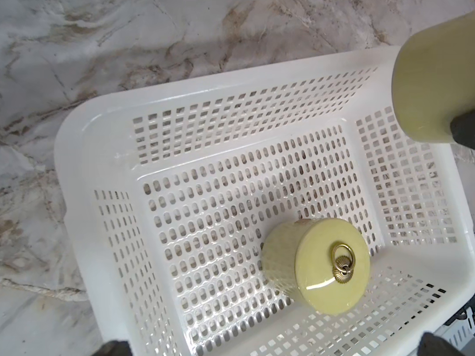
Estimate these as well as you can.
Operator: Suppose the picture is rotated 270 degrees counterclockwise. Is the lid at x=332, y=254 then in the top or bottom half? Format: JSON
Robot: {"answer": "bottom"}
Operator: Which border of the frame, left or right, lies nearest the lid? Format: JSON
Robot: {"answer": "right"}
